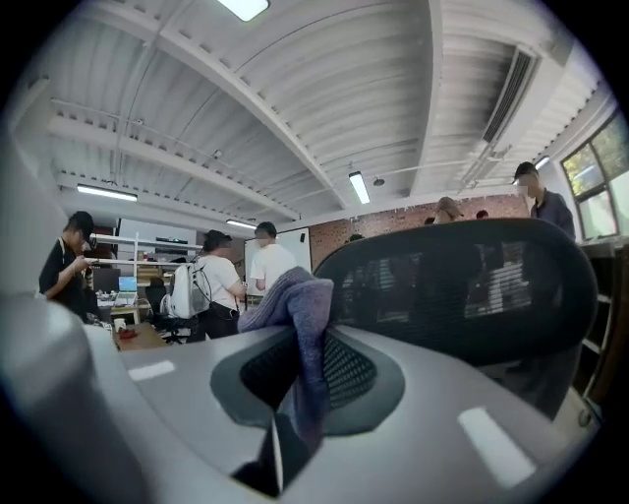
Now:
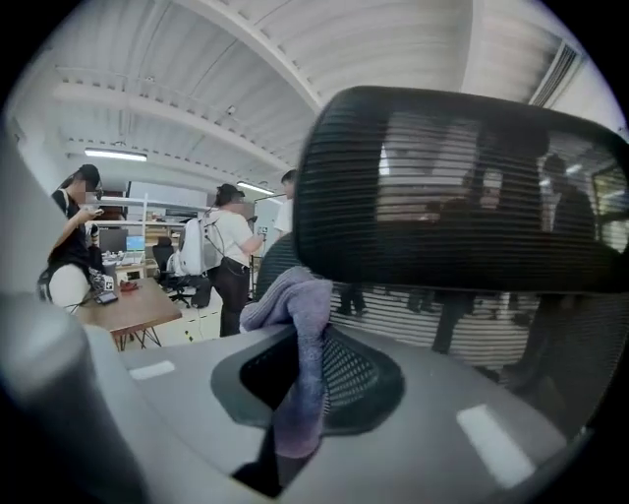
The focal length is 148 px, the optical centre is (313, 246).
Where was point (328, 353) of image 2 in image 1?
on the gripper
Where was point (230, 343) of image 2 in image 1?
on the gripper
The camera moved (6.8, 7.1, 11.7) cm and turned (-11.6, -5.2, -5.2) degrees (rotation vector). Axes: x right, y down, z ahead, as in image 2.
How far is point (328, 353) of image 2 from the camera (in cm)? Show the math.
Match in image 1: it moves with the camera, so can't triangulate
Estimated depth: about 8.5 cm
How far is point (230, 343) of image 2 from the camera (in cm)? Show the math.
Match in image 1: it moves with the camera, so can't triangulate
Estimated depth: about 6.2 cm
